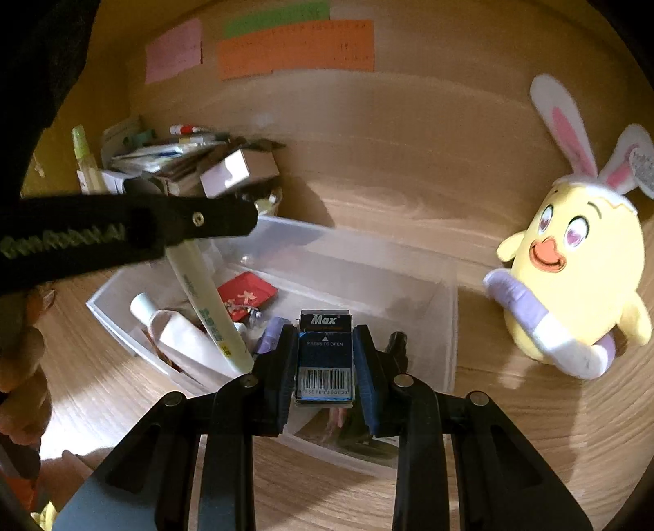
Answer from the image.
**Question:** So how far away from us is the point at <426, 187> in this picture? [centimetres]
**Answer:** Roughly 26.1 centimetres.

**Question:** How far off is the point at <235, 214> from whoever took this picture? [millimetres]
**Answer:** It's 111 millimetres away.

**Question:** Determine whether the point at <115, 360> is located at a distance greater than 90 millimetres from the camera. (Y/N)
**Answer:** Y

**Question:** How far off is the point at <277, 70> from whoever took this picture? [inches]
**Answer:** It's roughly 8.9 inches from the lens.

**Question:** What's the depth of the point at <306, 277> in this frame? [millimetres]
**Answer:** Roughly 252 millimetres.

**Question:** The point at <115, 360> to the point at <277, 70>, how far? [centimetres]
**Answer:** Approximately 37.0 centimetres.

